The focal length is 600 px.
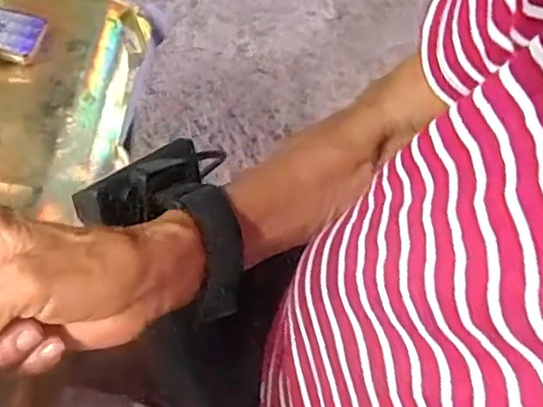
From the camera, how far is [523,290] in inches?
8.43

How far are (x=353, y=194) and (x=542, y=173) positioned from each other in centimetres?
13.3

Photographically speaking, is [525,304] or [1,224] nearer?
[525,304]

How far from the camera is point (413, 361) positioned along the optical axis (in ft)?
0.830

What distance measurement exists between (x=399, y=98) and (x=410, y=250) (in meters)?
0.116

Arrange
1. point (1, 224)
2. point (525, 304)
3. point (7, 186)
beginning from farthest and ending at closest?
point (7, 186) → point (1, 224) → point (525, 304)

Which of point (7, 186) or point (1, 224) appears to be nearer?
point (1, 224)

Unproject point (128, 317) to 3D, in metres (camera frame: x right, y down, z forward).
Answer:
(-0.061, 0.048, 0.250)

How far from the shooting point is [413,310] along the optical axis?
0.834ft

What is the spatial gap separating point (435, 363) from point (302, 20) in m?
1.366

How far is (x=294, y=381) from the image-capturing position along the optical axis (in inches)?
12.82

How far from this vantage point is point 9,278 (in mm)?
215

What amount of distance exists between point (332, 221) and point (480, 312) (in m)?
0.118

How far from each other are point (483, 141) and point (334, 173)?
0.103 m

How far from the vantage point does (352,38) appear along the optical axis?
1.526 m

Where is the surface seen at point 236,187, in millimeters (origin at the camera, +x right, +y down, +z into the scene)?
(-19, -8, 307)

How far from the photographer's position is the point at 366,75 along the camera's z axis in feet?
4.784

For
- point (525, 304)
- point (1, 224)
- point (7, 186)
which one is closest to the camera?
point (525, 304)

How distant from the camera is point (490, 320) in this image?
0.222 m

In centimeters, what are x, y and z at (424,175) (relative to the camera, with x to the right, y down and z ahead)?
(6.0, -1.2, 27.2)

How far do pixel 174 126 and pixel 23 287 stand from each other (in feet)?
3.480

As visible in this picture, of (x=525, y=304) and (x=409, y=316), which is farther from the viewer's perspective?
(x=409, y=316)

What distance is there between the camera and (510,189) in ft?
0.751
